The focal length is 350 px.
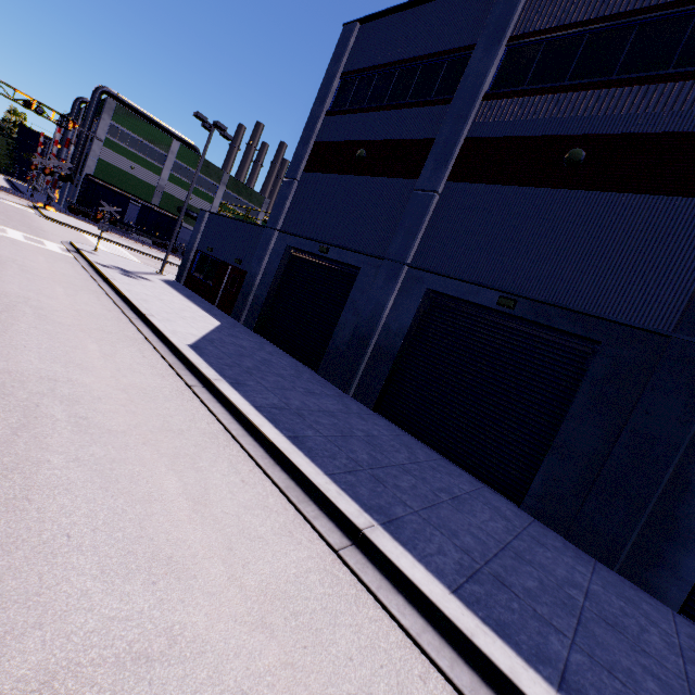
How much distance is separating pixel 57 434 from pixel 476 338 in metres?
9.63

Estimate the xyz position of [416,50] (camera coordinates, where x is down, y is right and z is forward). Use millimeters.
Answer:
(-11505, 2671, 13461)

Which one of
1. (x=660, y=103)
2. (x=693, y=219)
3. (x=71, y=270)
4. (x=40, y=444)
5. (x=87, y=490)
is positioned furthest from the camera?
(x=71, y=270)

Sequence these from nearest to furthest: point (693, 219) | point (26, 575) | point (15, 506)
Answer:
1. point (26, 575)
2. point (15, 506)
3. point (693, 219)

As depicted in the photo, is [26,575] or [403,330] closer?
[26,575]

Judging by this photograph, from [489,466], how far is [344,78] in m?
17.4

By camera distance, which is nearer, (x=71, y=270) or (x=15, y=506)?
(x=15, y=506)

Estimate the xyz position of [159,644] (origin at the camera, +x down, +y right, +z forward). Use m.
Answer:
(2.36, -1.50, 2.76)

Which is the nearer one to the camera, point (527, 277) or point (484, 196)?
point (527, 277)

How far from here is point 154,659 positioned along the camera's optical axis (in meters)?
2.65

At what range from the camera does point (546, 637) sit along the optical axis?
170 inches

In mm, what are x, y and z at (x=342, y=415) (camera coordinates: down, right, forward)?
(1884, -136, 9648)

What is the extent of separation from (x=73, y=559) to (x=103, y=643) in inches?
33.9

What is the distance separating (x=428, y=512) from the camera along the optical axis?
6.23m

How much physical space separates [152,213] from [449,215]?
4712 cm

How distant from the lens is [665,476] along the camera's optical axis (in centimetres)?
686

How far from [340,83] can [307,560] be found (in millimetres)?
19188

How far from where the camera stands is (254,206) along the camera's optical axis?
198 ft

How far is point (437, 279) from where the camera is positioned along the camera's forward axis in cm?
1106

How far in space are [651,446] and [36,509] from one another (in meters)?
9.94

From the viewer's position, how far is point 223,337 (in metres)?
12.8

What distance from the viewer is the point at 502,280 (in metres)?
9.77

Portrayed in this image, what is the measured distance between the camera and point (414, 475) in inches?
300
